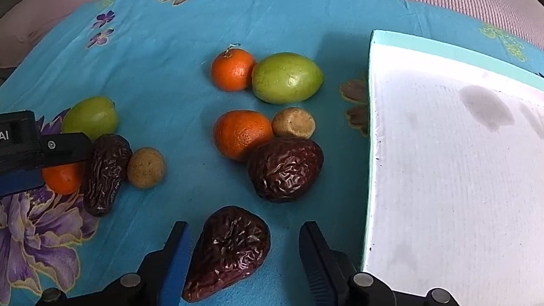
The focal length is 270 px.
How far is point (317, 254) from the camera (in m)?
0.09
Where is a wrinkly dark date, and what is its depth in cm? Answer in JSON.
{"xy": [233, 242], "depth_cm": 11.7}
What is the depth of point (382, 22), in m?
0.23
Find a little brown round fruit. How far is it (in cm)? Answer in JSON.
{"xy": [292, 122], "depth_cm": 15.8}
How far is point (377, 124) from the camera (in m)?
0.16
